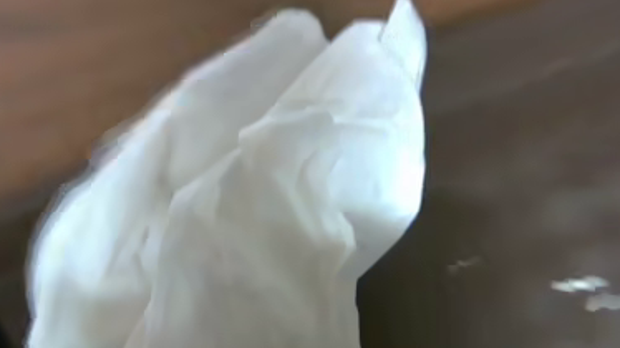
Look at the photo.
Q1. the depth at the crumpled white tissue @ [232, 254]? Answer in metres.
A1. 0.122 m.

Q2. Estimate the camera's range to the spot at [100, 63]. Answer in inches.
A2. 6.5 in or so.

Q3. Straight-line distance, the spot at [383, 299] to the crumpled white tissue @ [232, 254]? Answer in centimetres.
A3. Best guess: 3.9 cm.

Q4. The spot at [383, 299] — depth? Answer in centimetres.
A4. Roughly 13.1 cm from the viewpoint.

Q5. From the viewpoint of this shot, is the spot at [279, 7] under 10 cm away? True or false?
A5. False

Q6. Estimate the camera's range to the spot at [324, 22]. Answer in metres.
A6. Approximately 0.164 m.

